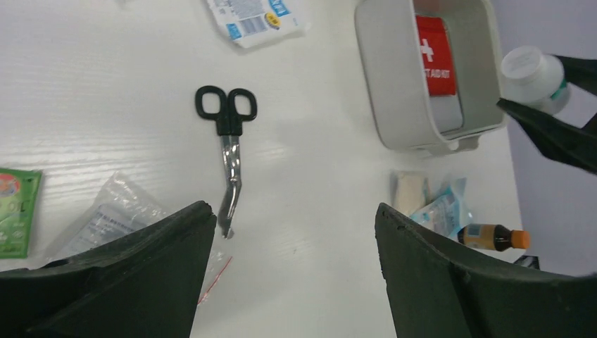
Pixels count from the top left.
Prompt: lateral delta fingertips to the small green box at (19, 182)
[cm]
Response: Close to 17.6 cm to the left.

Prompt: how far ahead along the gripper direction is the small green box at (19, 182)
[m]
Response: About 0.032 m, forward only.

